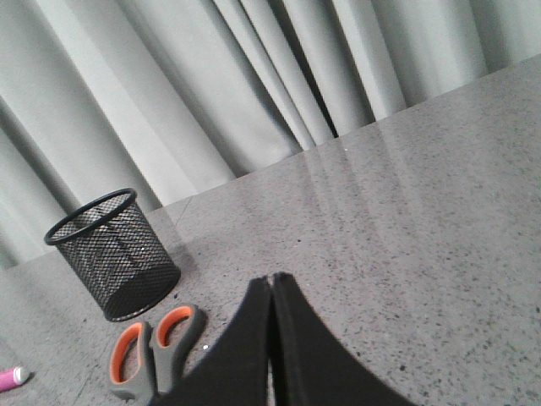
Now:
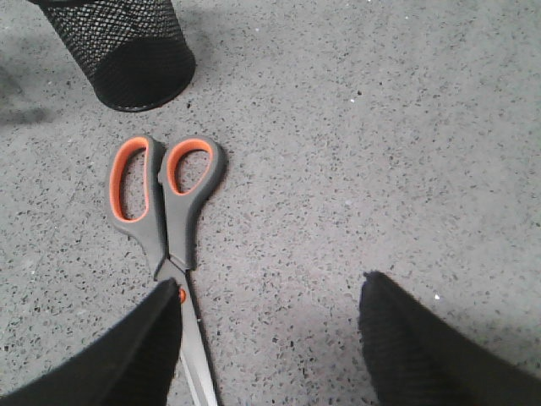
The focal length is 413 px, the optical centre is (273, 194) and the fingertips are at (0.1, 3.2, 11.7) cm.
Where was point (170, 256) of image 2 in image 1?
[159, 394]
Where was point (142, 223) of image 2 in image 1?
[135, 378]
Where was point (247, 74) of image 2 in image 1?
[218, 262]
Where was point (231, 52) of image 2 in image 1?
[206, 255]
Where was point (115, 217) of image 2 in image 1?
[113, 384]
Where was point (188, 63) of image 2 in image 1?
[174, 271]
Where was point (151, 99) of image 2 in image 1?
[147, 302]
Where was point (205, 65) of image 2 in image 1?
[188, 270]
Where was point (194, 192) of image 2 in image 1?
[178, 340]
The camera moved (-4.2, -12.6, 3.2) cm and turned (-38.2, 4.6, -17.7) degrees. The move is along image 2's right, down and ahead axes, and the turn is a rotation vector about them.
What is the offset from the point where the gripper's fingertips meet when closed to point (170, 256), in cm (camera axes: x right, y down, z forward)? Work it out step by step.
Same point in image 1: (159, 394)
Lens distortion: small
With the camera's turn undone = (159, 394) rotated by (38.2, -4.6, 17.7) degrees = (118, 61)
Parallax in y = 61 - 256 = -195 px
Pixels from centre = 61 - 194 = -133 px
Depth = (focal length * move down - pixels from centre * move ahead) / parallax = (413 * (-12.6) - (-133) * 3.2) / (-195) = (-5203.8 - (-425.6)) / (-195) = -4778.2 / (-195) = 24.5 cm
Right of the camera = (x - centre x) * depth / focal length = (170 - 273) * 24.5 / 413 = -6.1 cm
Down from the camera = (y - centre y) * depth / focal length = (256 - 194) * 24.5 / 413 = 3.7 cm
From the fingertips = (right, down, depth) - fingertips = (-6.1, 3.7, 24.5) - (0.1, 3.2, 11.7) = (-6.2, 0.5, 12.8) cm
Between the fingers? no
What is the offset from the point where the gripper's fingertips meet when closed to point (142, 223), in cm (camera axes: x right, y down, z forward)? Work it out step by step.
Same point in image 1: (135, 378)
Lens distortion: small
With the camera's turn undone = (135, 378) rotated by (38.2, -4.6, 17.7) degrees = (94, 38)
Parallax in y = 38 - 223 = -185 px
Pixels from centre = 38 - 194 = -156 px
Depth = (focal length * move down - pixels from centre * move ahead) / parallax = (413 * (-12.6) - (-156) * 3.2) / (-185) = (-5203.8 - (-499.2)) / (-185) = -4704.6 / (-185) = 25.4 cm
Right of the camera = (x - centre x) * depth / focal length = (142 - 273) * 25.4 / 413 = -8.1 cm
Down from the camera = (y - centre y) * depth / focal length = (223 - 194) * 25.4 / 413 = 1.8 cm
From the fingertips = (right, down, depth) - fingertips = (-8.1, 1.8, 25.4) - (0.1, 3.2, 11.7) = (-8.2, -1.4, 13.7) cm
Between the fingers? no
